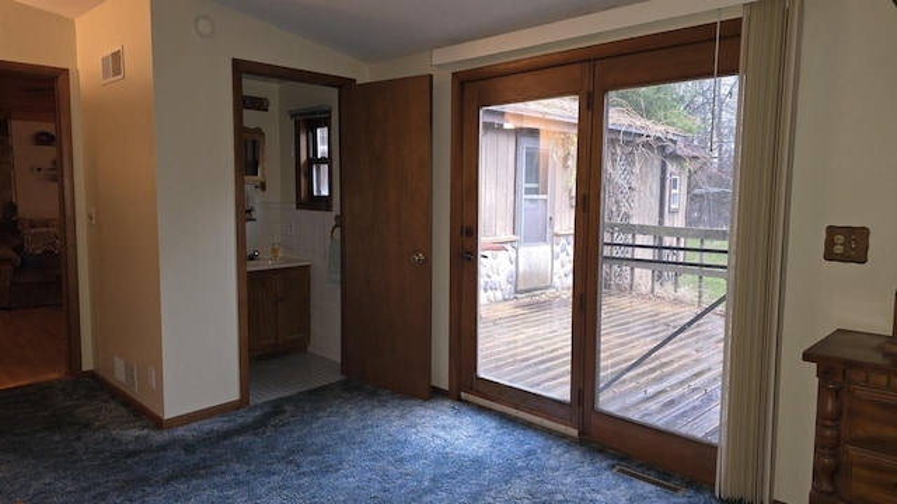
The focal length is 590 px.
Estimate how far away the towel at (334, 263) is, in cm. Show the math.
Opposite edges: (333, 238), (333, 283)
Actual span ≈ 35.2 cm
Apparent span = 283 - 238 = 45 px
Distance from the camera = focal length × actual span / apparent span = 590 × 35.2 / 45 = 461.5 cm
